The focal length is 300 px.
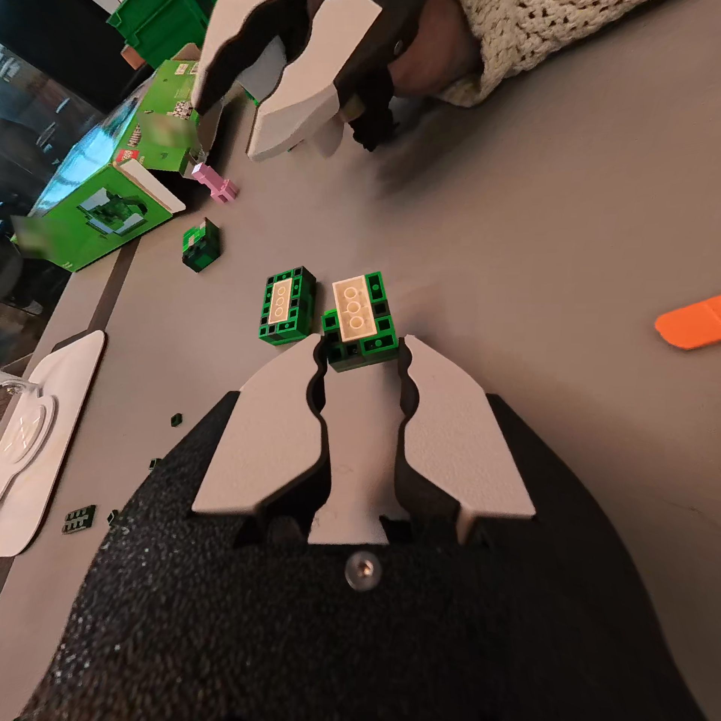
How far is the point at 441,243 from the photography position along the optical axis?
18.4cm

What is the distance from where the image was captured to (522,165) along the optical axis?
7.01 inches

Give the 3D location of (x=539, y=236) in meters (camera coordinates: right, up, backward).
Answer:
(0.093, 0.064, -0.157)

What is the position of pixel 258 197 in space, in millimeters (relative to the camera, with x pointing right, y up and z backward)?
(-104, 167, -310)

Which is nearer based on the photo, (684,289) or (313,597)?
(313,597)

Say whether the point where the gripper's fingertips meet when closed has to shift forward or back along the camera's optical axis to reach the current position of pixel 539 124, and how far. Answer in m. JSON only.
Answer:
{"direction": "forward", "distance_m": 0.040}

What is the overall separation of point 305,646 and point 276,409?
54 mm

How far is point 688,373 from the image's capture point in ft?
0.363

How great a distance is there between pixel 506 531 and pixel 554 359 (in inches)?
3.88

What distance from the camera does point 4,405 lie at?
2.336 metres

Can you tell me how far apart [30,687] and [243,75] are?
41.2 cm

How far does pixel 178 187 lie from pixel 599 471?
0.525 metres

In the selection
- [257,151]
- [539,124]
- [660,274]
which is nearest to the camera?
[660,274]

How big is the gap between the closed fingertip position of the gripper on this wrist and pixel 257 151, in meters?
0.117

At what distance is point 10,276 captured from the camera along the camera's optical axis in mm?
2147

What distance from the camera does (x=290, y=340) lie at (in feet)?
0.673

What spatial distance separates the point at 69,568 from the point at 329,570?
30.1cm

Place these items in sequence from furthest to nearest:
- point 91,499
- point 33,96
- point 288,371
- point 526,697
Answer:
point 33,96, point 91,499, point 288,371, point 526,697

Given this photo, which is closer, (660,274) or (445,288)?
(660,274)

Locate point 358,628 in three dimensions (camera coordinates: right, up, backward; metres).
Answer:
(0.000, -0.038, -0.043)

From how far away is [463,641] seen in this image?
0.042 m

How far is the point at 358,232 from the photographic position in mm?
222

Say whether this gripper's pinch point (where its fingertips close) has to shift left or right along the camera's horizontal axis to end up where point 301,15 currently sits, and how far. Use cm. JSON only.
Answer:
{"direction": "left", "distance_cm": 3.3}

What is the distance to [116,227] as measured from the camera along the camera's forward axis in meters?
0.405

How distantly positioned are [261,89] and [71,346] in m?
0.380

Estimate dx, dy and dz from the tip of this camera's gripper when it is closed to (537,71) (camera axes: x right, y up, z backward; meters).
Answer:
(0.117, 0.183, -0.057)

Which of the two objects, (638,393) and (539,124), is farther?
(539,124)
